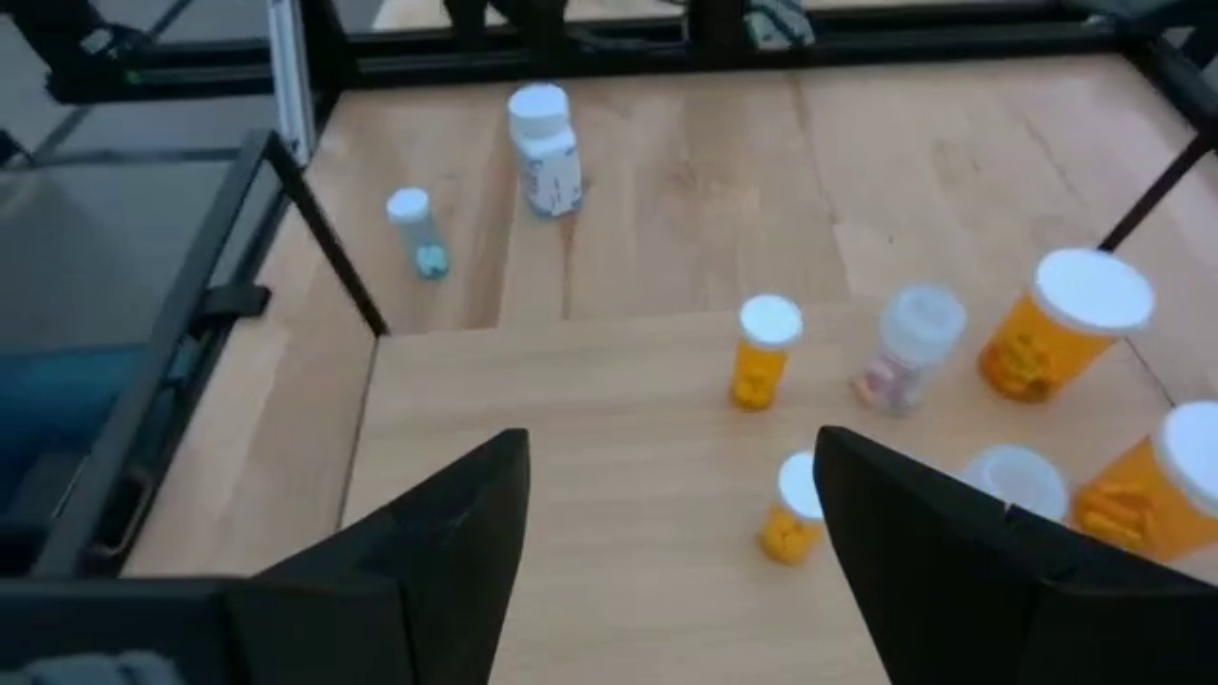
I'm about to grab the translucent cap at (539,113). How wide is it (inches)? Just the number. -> 1.6
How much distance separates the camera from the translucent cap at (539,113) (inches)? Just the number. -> 16.0
